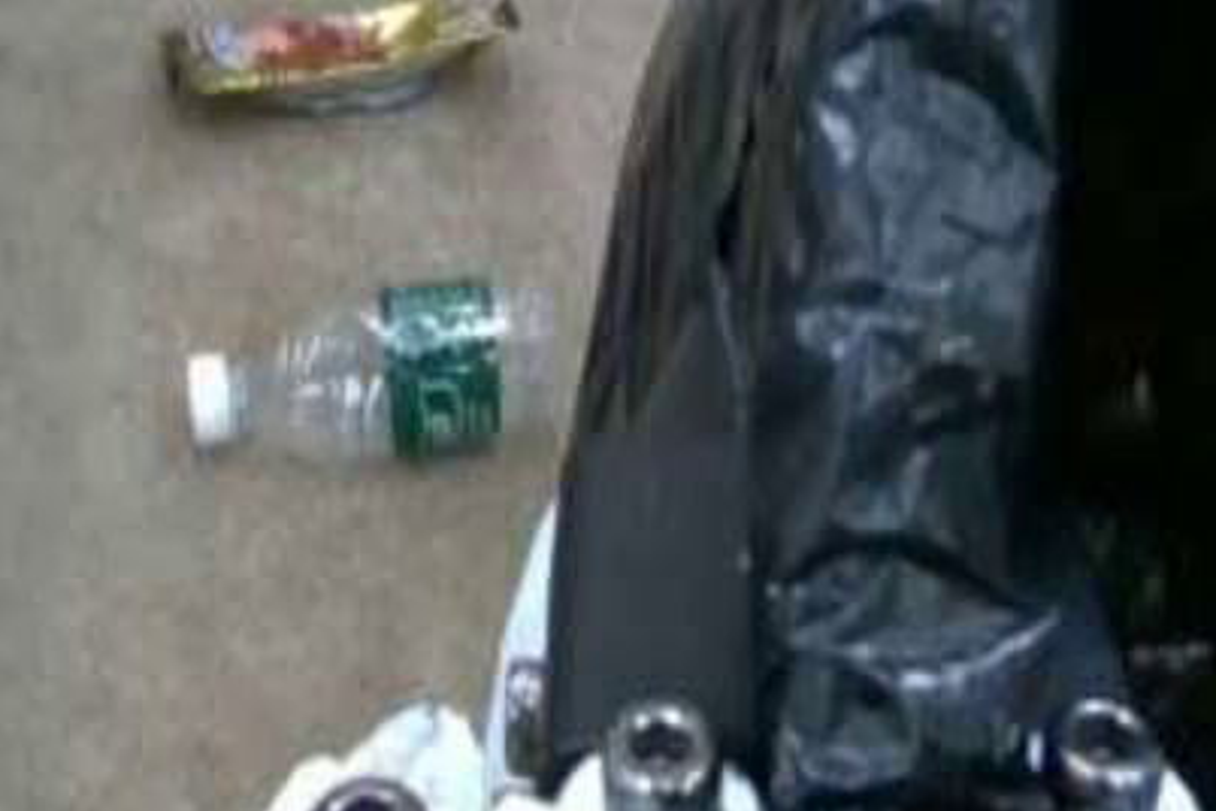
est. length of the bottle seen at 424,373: 17.0 cm
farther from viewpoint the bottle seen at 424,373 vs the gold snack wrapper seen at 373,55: the gold snack wrapper
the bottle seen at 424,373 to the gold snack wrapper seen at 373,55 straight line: 21.4 cm
